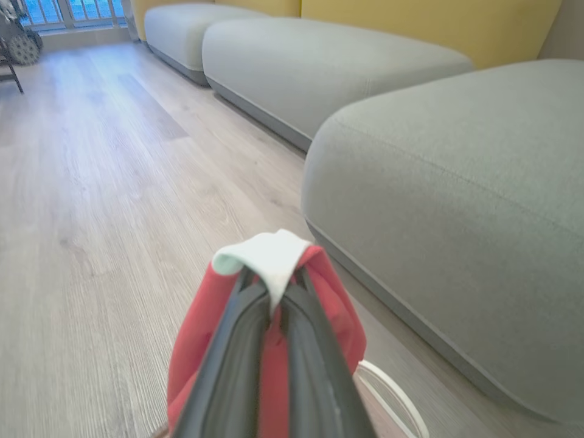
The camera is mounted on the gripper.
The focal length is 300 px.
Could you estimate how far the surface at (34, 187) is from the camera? 90.6 cm
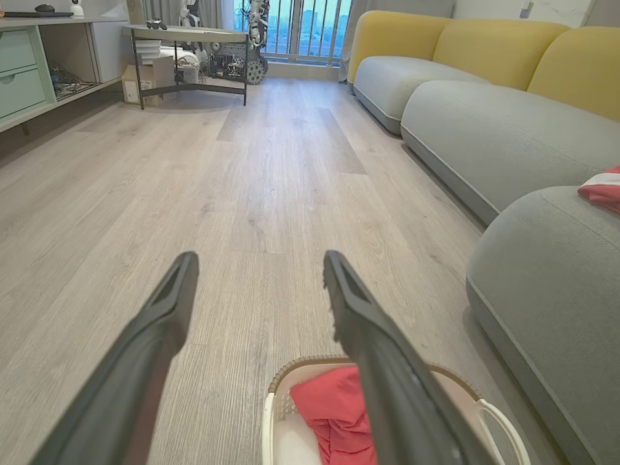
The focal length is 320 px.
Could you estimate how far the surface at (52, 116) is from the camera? 164.1 cm
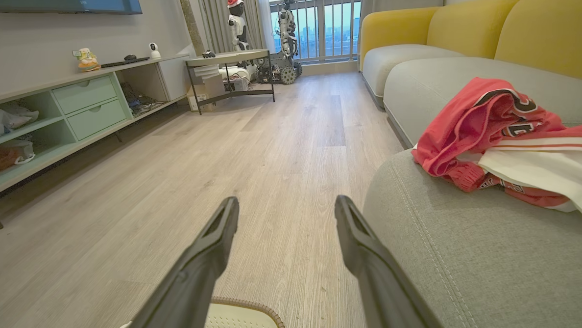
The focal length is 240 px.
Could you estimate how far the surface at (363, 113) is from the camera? 181.7 cm
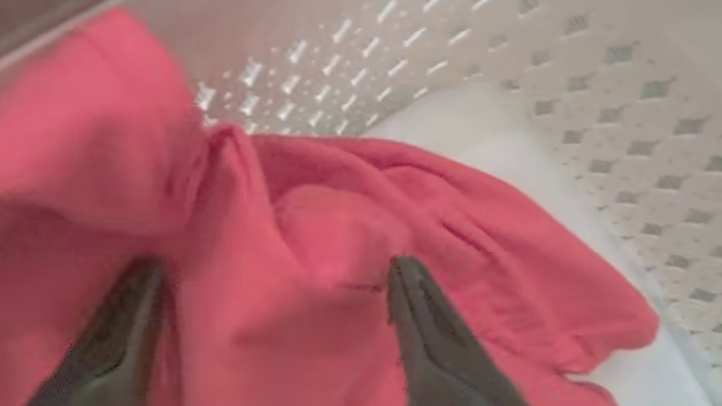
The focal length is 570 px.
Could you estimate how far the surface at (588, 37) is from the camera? 15.3 cm
